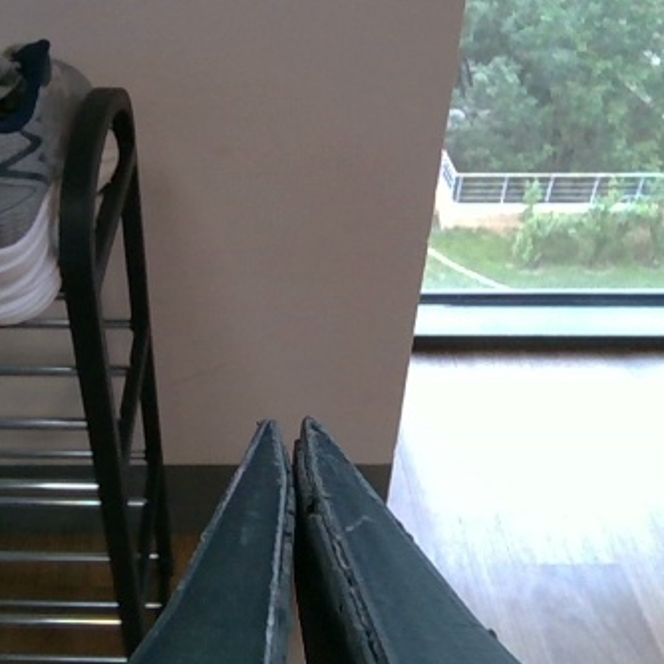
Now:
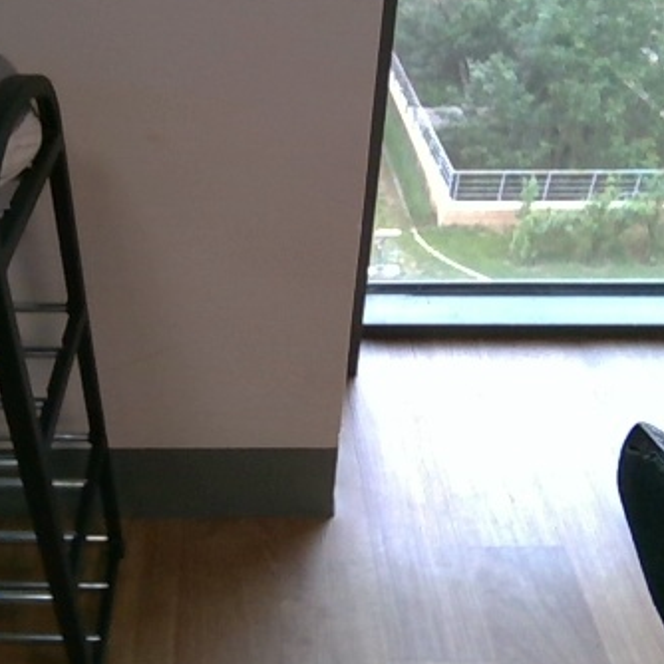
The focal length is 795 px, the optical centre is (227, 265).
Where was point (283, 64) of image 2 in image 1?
[284, 79]
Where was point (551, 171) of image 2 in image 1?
[554, 174]
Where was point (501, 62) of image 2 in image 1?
[504, 65]
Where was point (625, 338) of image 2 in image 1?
[631, 350]
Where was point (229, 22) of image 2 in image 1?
[229, 37]
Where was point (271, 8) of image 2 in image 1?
[272, 23]
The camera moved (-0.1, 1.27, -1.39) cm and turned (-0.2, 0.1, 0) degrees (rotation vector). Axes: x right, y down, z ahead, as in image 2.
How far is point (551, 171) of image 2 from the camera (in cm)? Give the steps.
Same point in image 1: (554, 174)
Lens distortion: small
With the camera's turn undone = (554, 174) rotated by (0.2, -0.1, 0) degrees = (553, 171)
Disparity in x = 553 − 551 = 2 px, too small to triangulate
Depth by eye ≈ 112.9 cm
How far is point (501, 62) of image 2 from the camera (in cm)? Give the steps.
Same point in image 1: (504, 65)
Lens distortion: small
With the camera's turn undone = (504, 65) rotated by (0.2, -0.1, 0) degrees = (503, 62)
Disparity in x = 503 − 501 = 2 px, too small to triangulate
Depth by eye ≈ 102.9 cm
